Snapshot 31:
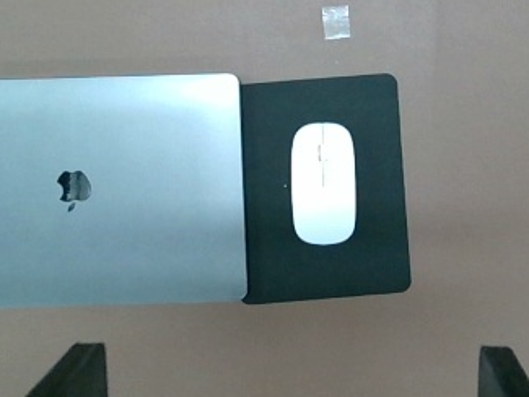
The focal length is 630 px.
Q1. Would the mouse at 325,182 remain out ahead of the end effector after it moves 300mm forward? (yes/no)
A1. yes

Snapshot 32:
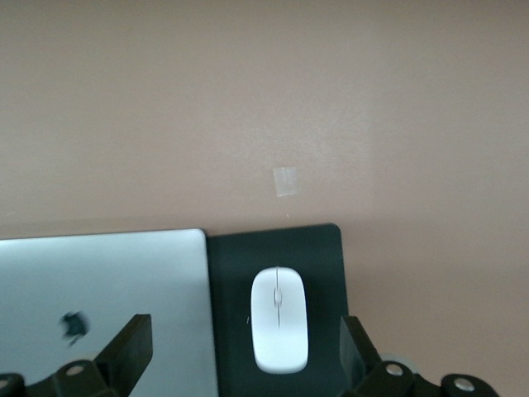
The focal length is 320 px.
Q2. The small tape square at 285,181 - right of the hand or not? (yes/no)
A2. yes

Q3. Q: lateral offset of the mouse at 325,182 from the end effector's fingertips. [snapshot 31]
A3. It comes to 1mm right.

